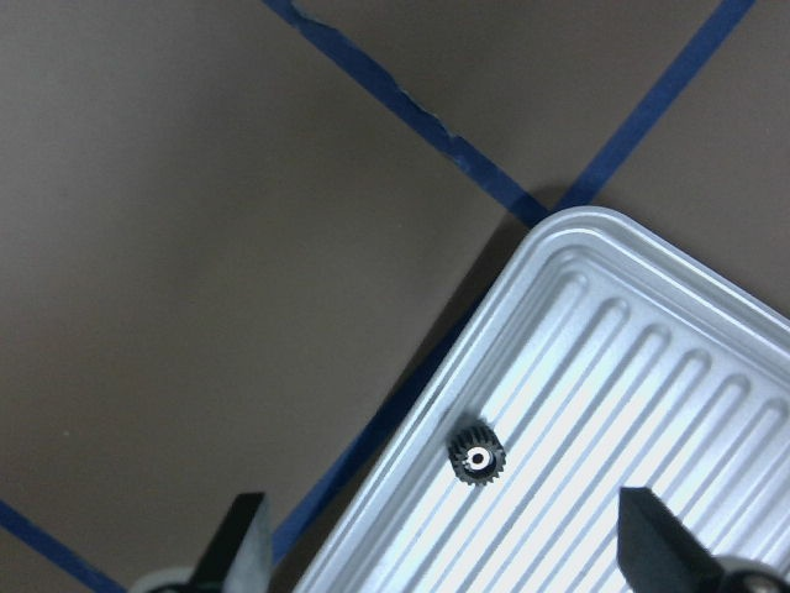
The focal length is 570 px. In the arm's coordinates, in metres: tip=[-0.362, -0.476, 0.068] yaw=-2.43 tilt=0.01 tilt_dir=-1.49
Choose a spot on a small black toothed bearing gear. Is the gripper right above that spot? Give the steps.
Small black toothed bearing gear: at (475, 450)
Going straight down, the gripper lands at: (426, 418)
Offset right in the image ≈ 0.019 m
Offset up in the image ≈ -0.010 m
Image right, in the arm's axes = (cos(yaw), sin(yaw)) = (cos(-2.43), sin(-2.43)) = (-0.757, -0.653)
Image up, in the arm's axes = (-sin(yaw), cos(yaw)) = (0.653, -0.757)
Move = offset right * image right + offset up * image up = 0.019 * (-0.757, -0.653) + (-0.010) * (0.653, -0.757) = (-0.021, -0.005) m
New position = tip + move = (-0.362, -0.476) + (-0.021, -0.005) = (-0.383, -0.481) m
Length of the move = sqrt((-0.021)^2 + (-0.005)^2) = 0.022 m
Lined up (within 0.02 m)? 0.022 >= 0.02, so no
